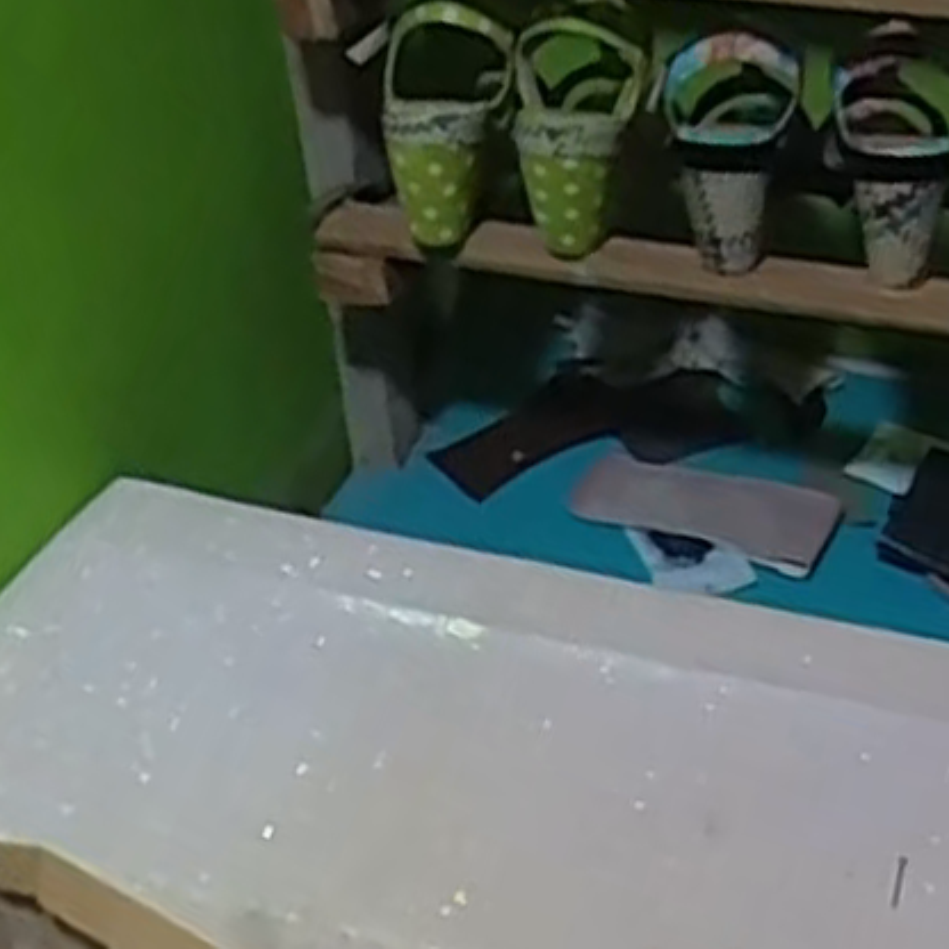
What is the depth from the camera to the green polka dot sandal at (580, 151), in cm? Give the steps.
Edges: (615, 30), (553, 255)
Actual span across the line of sight ~ 13.9 cm
Span in the image = sqrt((615 - 553)**2 + (255 - 30)**2) = 233 px
Focal length ~ 1520 px
Distance from the camera = focal length * actual span / span in the image = 1520 * 13.9 / 233 = 90.7 cm
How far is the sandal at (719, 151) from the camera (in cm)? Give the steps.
Edges: (764, 33), (707, 266)
Actual span across the line of sight ~ 13.9 cm
Span in the image = sqrt((764 - 707)**2 + (266 - 33)**2) = 240 px
Distance from the camera = focal length * actual span / span in the image = 1520 * 13.9 / 240 = 88.0 cm
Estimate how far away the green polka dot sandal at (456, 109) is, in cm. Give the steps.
Edges: (458, 1), (424, 250)
Actual span across the line of sight ~ 14.9 cm
Span in the image = sqrt((458 - 424)**2 + (250 - 1)**2) = 251 px
Distance from the camera = focal length * actual span / span in the image = 1520 * 14.9 / 251 = 90.2 cm
